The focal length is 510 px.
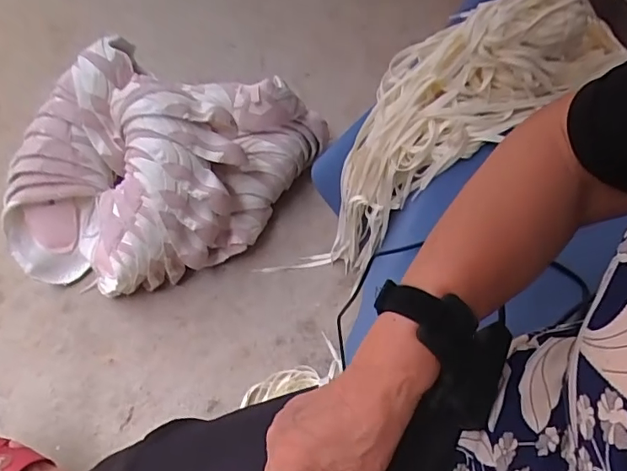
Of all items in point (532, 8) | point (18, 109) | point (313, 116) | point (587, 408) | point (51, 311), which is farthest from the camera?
point (18, 109)

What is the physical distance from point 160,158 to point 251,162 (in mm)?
179

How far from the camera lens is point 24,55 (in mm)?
1227

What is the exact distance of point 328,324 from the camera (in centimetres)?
87.0

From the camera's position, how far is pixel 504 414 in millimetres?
307

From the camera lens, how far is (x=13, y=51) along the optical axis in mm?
1211

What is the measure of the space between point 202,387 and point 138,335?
15.4 centimetres

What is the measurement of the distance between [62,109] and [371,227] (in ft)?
1.86

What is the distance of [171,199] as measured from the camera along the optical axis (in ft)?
2.66

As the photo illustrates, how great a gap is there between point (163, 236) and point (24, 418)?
360mm

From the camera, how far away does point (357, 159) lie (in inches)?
29.89

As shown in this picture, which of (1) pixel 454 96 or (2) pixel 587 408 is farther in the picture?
(1) pixel 454 96

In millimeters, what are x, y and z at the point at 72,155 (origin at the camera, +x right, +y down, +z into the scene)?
(-412, -134, 894)

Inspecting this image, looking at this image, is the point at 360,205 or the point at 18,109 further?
the point at 18,109

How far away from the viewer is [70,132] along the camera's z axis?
90.0 cm

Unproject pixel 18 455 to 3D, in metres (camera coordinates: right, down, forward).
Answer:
(-0.380, 0.283, 0.644)

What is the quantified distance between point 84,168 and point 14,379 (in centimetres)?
37.2

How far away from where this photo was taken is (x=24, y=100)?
1.25 meters

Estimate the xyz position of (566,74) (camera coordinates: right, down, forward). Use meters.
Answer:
(0.307, -0.194, 0.624)

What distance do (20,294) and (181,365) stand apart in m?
0.37

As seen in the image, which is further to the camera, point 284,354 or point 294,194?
point 294,194

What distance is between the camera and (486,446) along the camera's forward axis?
1.002ft

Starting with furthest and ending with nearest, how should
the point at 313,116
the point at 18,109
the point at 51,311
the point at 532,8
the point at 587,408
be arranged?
the point at 18,109
the point at 313,116
the point at 51,311
the point at 532,8
the point at 587,408
